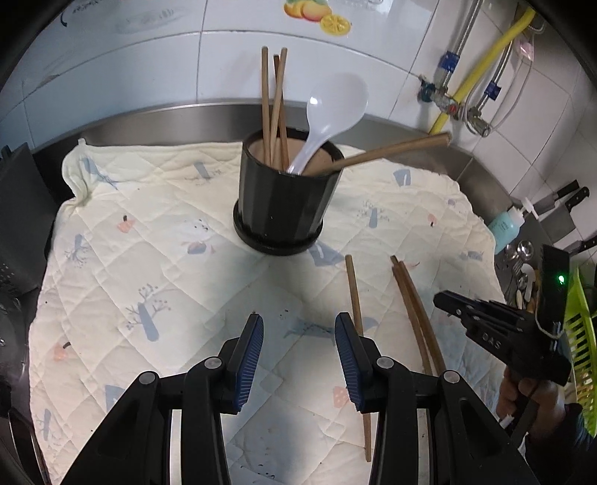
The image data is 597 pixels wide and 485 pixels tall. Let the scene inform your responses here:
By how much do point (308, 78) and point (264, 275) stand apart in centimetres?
29.1

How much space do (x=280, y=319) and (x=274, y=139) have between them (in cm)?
19.1

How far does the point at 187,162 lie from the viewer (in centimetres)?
29.0

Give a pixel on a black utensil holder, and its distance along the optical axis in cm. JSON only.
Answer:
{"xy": [283, 201], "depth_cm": 20.4}

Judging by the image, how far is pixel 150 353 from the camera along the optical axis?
0.559 feet

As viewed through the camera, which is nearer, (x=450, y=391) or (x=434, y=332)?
(x=450, y=391)

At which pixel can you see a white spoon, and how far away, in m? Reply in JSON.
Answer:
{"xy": [335, 104], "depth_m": 0.215}

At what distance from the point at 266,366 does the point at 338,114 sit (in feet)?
0.892

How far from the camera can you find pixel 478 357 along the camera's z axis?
23.6cm

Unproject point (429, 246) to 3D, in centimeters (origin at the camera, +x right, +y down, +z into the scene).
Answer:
(21.7, -2.1, 33.8)

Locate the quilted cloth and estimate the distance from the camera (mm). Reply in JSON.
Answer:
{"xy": [149, 243], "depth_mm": 233}

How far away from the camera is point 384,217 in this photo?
347mm

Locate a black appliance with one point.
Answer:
(18,208)

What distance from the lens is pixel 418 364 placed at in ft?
0.724

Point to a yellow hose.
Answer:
(481,63)

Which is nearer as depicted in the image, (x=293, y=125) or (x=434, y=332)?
(x=434, y=332)

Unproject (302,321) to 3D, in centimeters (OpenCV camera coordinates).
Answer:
(0.3, 6.3, 22.8)

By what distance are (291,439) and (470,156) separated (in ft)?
2.237

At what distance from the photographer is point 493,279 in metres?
0.340

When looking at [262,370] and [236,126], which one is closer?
[262,370]

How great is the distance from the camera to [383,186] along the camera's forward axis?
39.2cm

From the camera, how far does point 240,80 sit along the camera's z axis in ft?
0.793

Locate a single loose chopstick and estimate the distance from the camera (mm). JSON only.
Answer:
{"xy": [355, 294], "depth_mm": 257}
